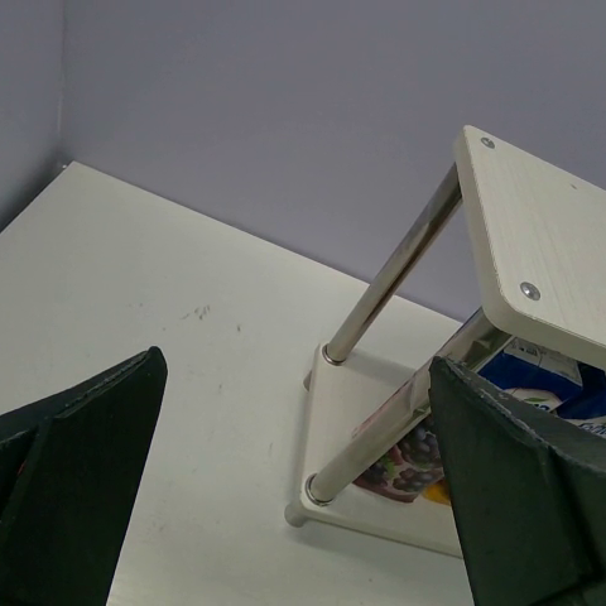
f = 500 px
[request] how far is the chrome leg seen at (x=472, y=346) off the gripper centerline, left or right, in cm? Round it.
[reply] right 10
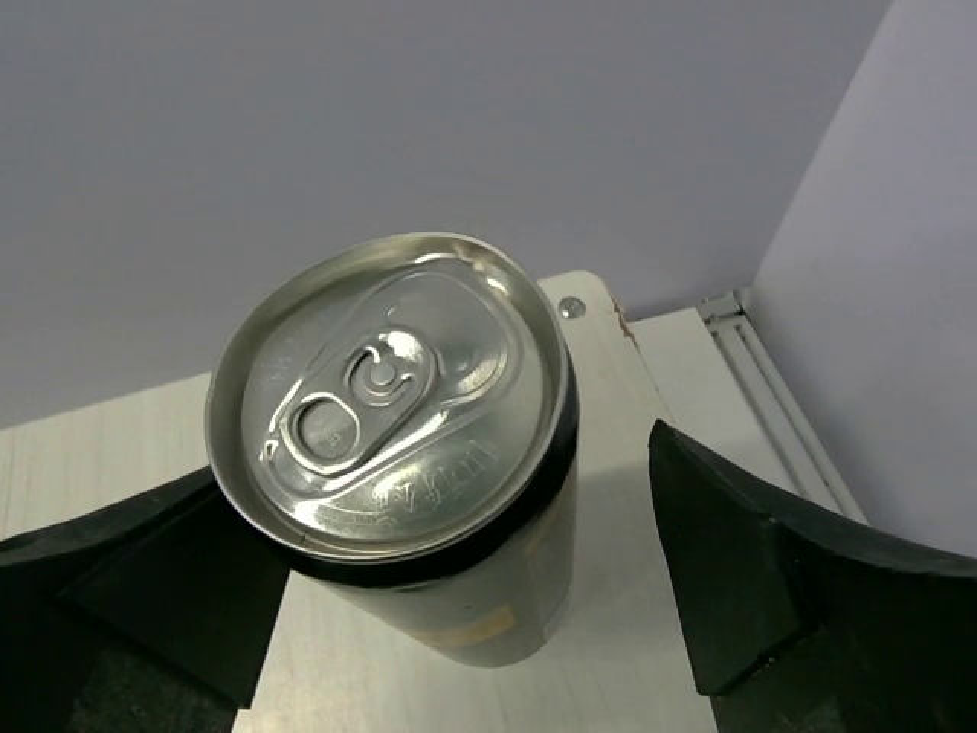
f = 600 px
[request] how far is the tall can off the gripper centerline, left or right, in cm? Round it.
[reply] left 1
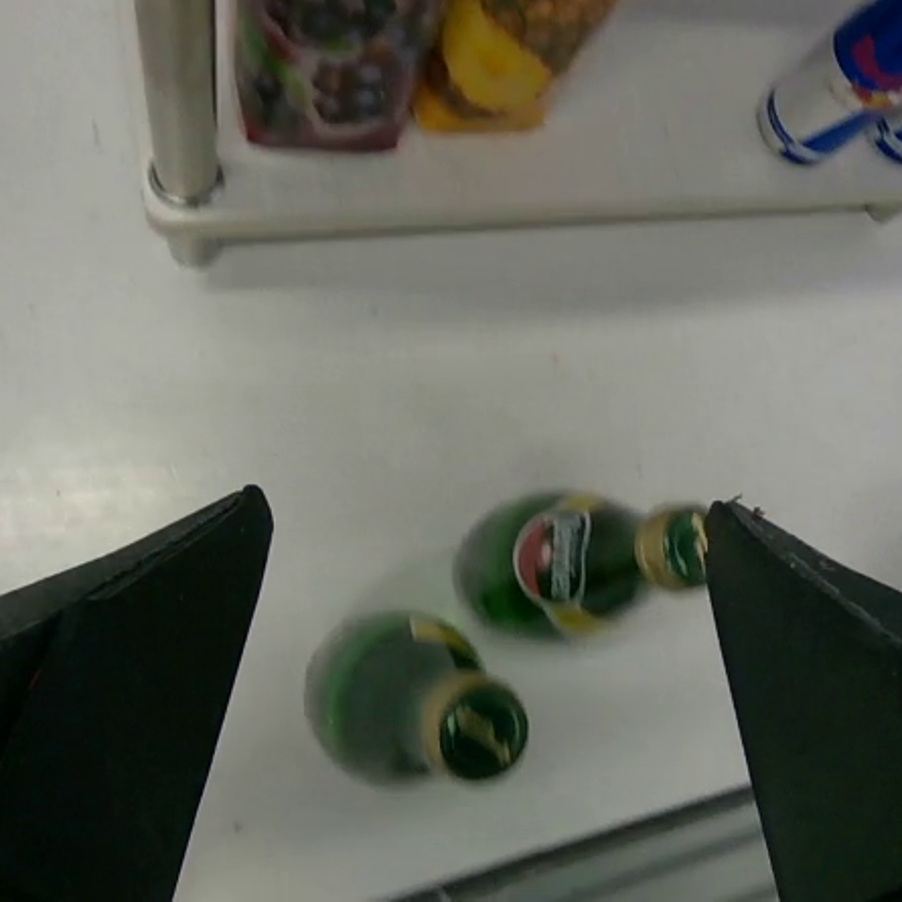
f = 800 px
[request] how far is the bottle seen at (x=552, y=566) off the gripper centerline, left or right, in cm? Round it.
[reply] right 2
